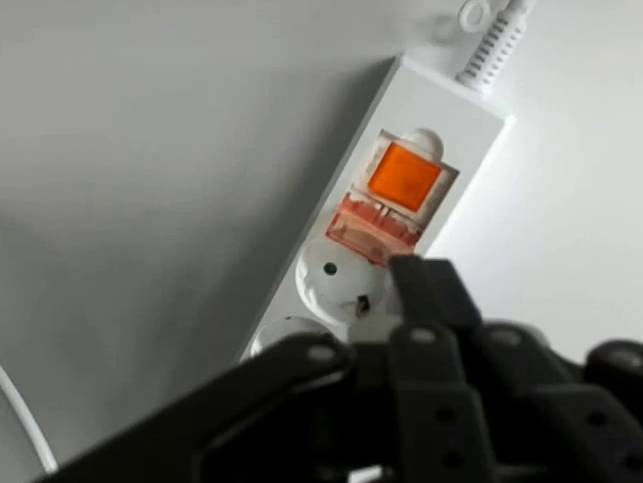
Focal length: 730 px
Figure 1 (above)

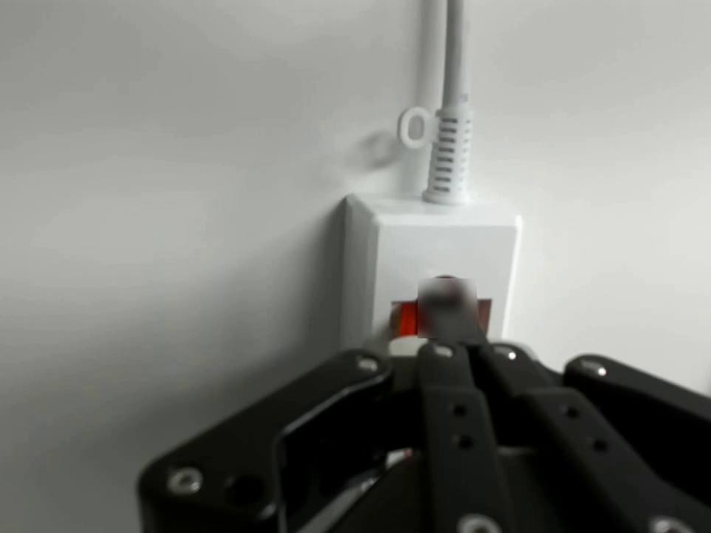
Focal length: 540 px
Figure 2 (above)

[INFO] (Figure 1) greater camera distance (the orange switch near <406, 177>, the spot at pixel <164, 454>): orange switch near <406, 177>
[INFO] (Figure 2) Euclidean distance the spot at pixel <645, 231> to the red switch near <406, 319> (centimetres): 11.6
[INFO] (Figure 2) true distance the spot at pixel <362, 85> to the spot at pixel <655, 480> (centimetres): 14.1
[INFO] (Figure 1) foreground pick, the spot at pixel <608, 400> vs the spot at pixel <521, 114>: spot at pixel <608, 400>
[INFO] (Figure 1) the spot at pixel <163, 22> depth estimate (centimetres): 31.1
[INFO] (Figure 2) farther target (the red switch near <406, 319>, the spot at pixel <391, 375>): red switch near <406, 319>
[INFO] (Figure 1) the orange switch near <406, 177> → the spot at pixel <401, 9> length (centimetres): 7.0
